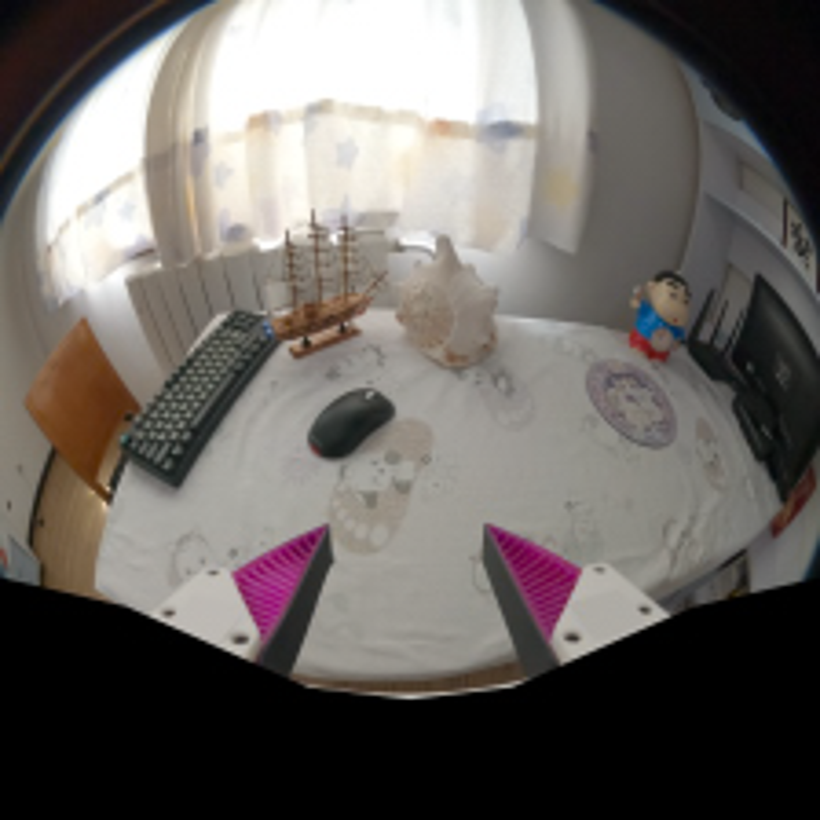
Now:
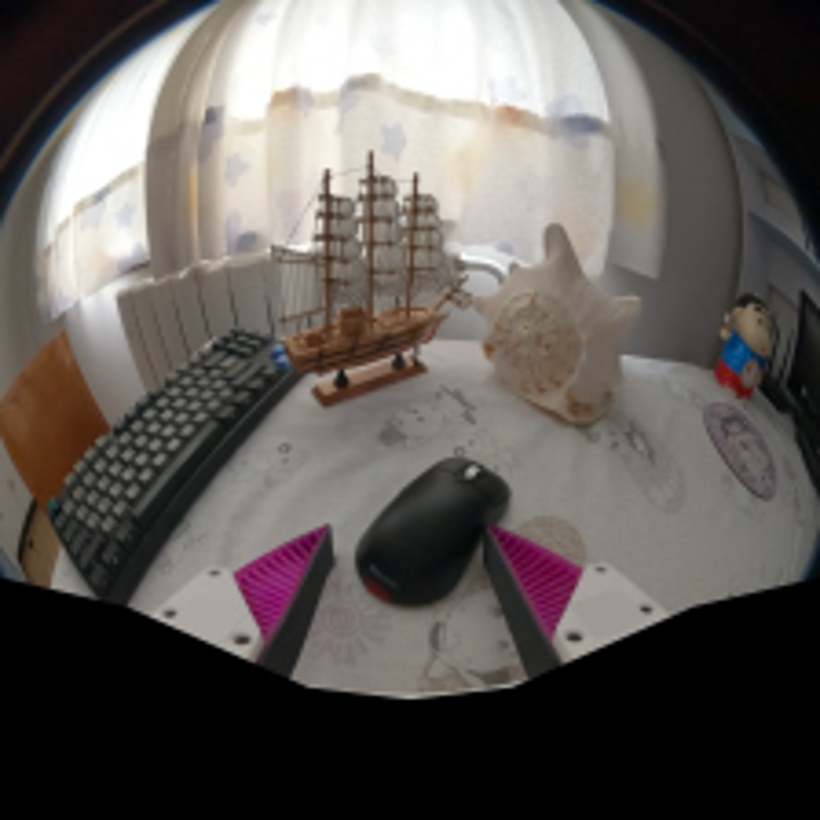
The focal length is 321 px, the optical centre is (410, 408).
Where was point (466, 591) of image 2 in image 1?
[361, 451]
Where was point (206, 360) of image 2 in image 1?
[220, 334]
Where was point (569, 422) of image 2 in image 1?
[446, 366]
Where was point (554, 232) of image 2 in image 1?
[442, 241]
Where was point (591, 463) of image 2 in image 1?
[454, 392]
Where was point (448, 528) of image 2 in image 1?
[349, 418]
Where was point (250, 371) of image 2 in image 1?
[250, 340]
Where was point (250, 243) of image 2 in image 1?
[239, 233]
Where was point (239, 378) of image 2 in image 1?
[244, 345]
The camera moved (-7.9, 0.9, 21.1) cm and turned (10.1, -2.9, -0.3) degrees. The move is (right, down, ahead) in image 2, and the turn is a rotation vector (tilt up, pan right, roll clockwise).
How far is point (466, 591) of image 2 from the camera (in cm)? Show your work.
Match in image 1: (361, 451)
Lens distortion: too large to triangulate
Estimated depth ≈ 17.5 cm
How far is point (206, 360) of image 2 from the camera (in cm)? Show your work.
Match in image 1: (220, 334)
Lens distortion: too large to triangulate
Estimated depth ≈ 30.9 cm
